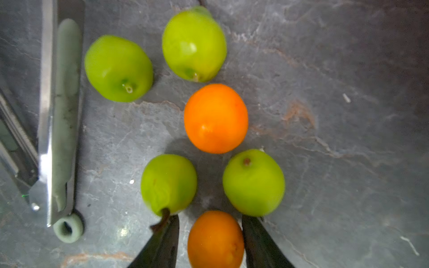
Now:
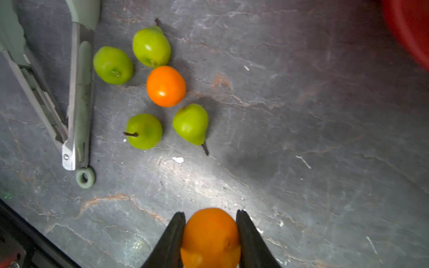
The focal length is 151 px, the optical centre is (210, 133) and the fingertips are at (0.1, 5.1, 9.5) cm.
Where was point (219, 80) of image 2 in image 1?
[296, 112]
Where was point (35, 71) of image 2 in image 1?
out of view
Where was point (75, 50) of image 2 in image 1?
[50, 34]
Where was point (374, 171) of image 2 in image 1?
out of view
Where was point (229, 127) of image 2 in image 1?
[303, 184]
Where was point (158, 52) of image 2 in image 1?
[208, 59]
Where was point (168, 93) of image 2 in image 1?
[222, 133]
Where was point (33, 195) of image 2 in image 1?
out of view
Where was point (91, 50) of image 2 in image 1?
[80, 37]
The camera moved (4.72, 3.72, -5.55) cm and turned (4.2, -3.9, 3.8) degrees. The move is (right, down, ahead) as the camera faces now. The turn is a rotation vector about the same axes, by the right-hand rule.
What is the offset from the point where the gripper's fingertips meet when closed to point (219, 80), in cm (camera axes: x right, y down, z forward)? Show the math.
In image 1: (296, 112)
Lens distortion: small
Corrected for the turn = (296, 112) rotated by (-4.2, 3.9, -3.8) degrees = (308, 116)
Parallax in x = 308 - 219 = 89 px
Pixels from centre = 308 - 210 = 98 px
Depth = (focal length * move right - pixels from centre * move ahead) / parallax = (151 * 4.72 - 98 * (-5.55)) / 89 = (712.72 - (-543.9)) / 89 = 1256.62 / 89 = 14.1 cm
Right of the camera: about 0.8 cm
Down from the camera: about -4.7 cm
From the fingertips = (right, down, depth) - fingertips = (0.8, -4.7, 14.1) - (0.1, 5.1, 9.5) = (0.7, -9.8, 4.6) cm
Between the fingers? no
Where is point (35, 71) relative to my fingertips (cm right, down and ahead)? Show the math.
In image 1: out of view, so can't triangulate
Depth by eye: about 17.2 cm
Right of the camera: about -20.0 cm
Down from the camera: about -6.6 cm
From the fingertips = (right, down, depth) - fingertips = (-20.0, -6.6, 17.2) - (0.1, 5.1, 9.5) = (-20.1, -11.7, 7.7) cm
Between the fingers? no
